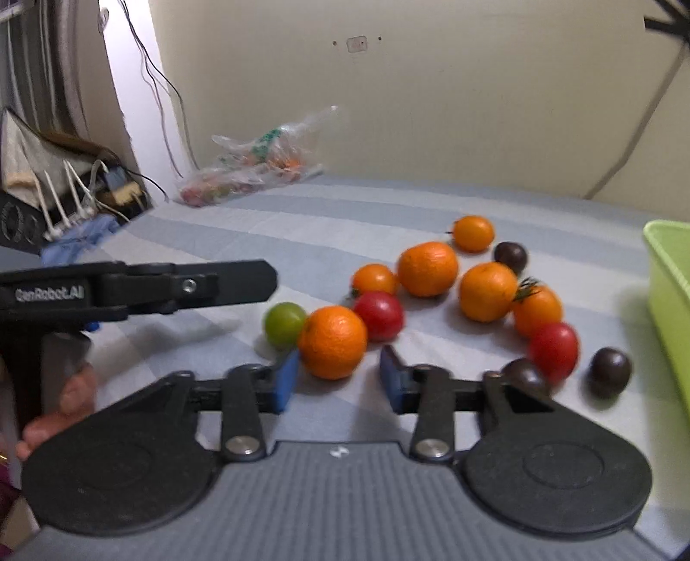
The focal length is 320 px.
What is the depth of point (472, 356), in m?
0.17
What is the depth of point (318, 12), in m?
0.39
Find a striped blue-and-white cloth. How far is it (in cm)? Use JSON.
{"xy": [317, 230], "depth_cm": 34.6}
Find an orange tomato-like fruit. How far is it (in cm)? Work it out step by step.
Pixel: (430, 267)
Opposite edges: (399, 280), (457, 259)
Size in pixels = sqrt((457 - 399)^2 + (280 - 259)^2) = 62 px
Physical size ≈ 4.1 cm
Depth = focal length * physical size / size in pixels = 320 * 4.1 / 62 = 21.2 cm
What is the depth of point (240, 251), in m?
0.34
